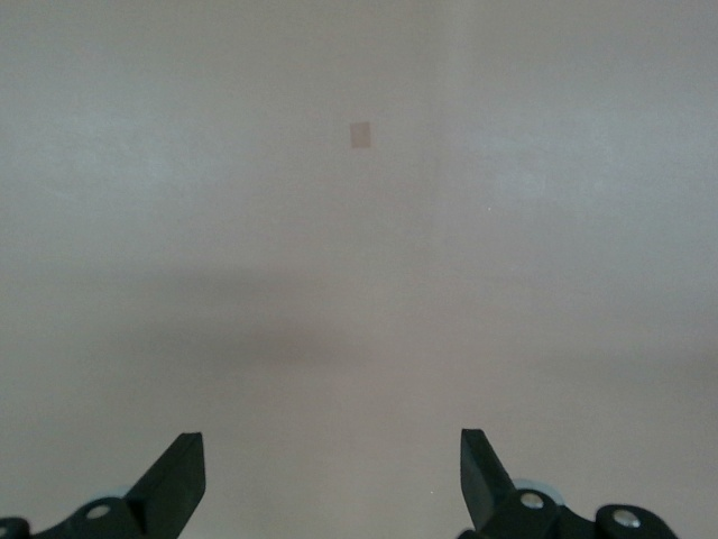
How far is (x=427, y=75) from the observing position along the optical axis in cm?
50.1

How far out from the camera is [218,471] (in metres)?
0.598

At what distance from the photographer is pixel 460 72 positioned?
498 mm

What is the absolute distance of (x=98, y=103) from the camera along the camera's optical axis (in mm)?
531

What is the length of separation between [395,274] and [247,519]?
40.6cm

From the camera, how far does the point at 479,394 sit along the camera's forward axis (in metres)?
0.557

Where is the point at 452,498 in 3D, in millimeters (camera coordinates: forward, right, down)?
(583, 122, 301)

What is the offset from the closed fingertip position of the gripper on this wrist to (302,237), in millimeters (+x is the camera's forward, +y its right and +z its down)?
(377, -64, -108)

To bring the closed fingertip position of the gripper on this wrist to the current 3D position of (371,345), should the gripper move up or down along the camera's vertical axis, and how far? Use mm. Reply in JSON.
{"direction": "down", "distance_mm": 28}

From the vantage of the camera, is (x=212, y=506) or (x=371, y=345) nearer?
(x=371, y=345)

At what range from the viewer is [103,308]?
572 mm

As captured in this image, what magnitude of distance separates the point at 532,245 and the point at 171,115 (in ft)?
1.532

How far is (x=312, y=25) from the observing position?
501mm

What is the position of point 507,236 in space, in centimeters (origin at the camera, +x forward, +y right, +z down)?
(52.4, 17.5, -4.6)

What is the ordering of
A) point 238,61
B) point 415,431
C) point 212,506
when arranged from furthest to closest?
1. point 212,506
2. point 415,431
3. point 238,61

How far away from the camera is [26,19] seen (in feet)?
1.707

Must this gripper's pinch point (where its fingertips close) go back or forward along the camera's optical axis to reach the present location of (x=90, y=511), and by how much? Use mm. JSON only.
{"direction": "back", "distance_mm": 63}

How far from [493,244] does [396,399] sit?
0.232 m

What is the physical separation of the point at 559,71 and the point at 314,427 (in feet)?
1.735

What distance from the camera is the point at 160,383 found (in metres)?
0.584

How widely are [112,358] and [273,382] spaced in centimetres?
22.1

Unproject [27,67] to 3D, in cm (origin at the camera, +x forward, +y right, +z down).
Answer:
(52.9, -41.0, -25.3)

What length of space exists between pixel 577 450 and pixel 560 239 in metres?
0.277

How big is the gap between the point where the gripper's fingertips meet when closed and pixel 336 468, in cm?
46.8

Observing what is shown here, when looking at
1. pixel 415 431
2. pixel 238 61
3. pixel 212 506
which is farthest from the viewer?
pixel 212 506

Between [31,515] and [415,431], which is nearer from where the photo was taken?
[415,431]

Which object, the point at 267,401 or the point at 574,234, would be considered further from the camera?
the point at 267,401
